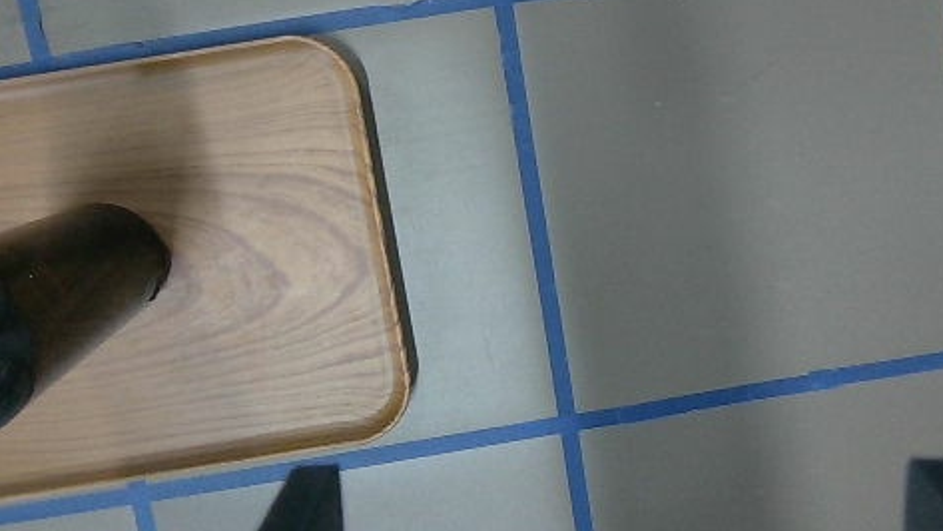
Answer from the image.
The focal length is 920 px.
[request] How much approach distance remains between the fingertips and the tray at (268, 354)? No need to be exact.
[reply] About 34 cm.
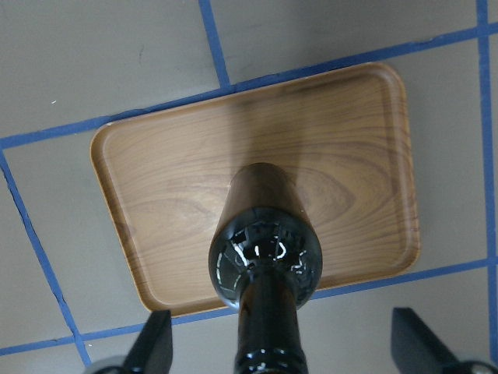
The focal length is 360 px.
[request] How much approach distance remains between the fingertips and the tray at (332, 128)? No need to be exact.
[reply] About 20 cm.
